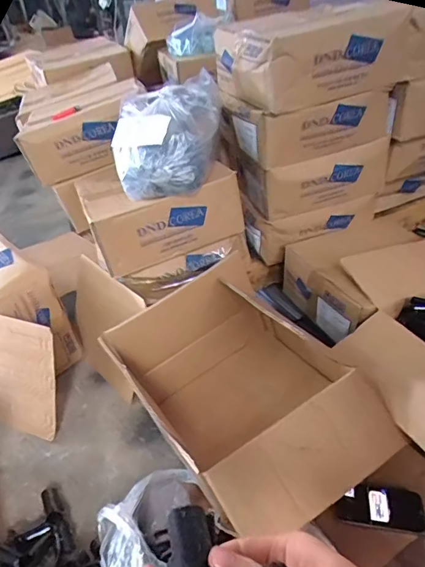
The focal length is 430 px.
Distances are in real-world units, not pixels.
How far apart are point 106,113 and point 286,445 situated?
0.86 metres

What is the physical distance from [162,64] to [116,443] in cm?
136.8

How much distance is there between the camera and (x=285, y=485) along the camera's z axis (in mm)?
637

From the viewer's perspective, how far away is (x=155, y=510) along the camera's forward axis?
75.3 centimetres

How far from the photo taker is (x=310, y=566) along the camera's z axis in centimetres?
26.5

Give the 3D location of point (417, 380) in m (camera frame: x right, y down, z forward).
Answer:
(0.339, 0.160, 0.714)

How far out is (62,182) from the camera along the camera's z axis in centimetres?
110.0

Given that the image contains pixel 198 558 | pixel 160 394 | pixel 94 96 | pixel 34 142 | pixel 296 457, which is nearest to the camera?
pixel 198 558

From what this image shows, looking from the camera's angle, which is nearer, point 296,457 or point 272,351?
point 296,457

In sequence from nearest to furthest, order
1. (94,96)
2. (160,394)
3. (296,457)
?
1. (296,457)
2. (160,394)
3. (94,96)

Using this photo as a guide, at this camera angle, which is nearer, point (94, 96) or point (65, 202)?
point (65, 202)

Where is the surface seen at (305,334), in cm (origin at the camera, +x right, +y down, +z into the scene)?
(18.0, 9.8, 83.0)

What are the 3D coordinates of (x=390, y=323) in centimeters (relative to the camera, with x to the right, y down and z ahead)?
(33.0, 7.4, 80.1)

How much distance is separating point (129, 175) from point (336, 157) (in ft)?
1.54

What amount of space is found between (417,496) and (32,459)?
75.1 cm

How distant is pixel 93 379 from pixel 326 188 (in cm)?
72.4

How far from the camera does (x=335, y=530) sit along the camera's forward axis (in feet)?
2.31

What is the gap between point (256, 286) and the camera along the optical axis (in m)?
1.18

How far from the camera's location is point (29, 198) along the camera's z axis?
2.08 m

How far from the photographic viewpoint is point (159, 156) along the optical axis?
2.794 feet

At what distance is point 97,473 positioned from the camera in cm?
85.9

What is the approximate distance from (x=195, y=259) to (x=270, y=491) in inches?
20.68

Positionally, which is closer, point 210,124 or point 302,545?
point 302,545
